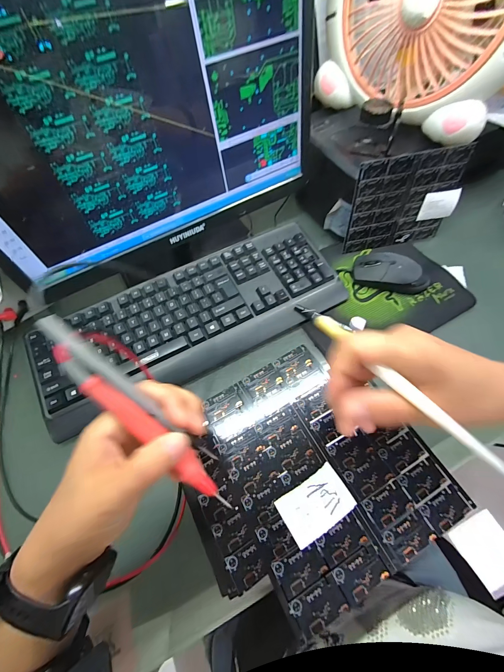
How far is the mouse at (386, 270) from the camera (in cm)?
44.2
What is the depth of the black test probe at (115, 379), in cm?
19.1
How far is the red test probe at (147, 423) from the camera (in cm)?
18.9
